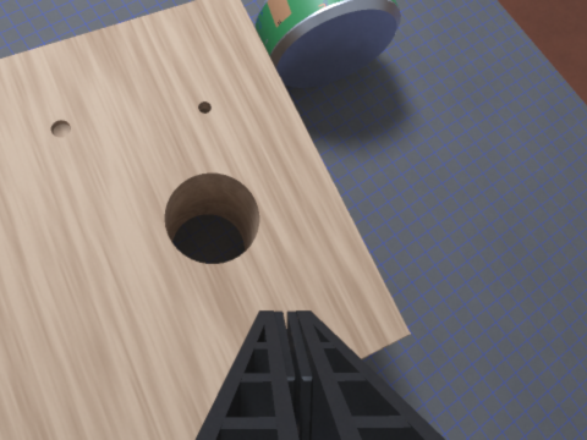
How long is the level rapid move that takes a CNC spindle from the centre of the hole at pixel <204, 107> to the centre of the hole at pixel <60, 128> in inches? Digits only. 2.7
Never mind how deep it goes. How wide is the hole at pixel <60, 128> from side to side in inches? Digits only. 0.4
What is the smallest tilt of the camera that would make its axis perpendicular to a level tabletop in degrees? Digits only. 19
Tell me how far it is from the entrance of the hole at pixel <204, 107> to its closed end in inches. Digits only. 0.3
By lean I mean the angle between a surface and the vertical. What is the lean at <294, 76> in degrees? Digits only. 0
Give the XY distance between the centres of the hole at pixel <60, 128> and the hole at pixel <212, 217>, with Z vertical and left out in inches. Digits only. 3.3
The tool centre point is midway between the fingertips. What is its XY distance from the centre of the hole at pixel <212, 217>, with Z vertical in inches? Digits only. 2.4
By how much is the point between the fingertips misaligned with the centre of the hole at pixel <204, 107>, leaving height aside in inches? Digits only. 4.7
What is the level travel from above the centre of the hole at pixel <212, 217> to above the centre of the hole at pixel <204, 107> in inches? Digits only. 2.3
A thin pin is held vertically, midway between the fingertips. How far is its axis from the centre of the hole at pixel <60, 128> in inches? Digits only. 5.3
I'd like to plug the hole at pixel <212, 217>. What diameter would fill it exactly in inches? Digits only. 1.8
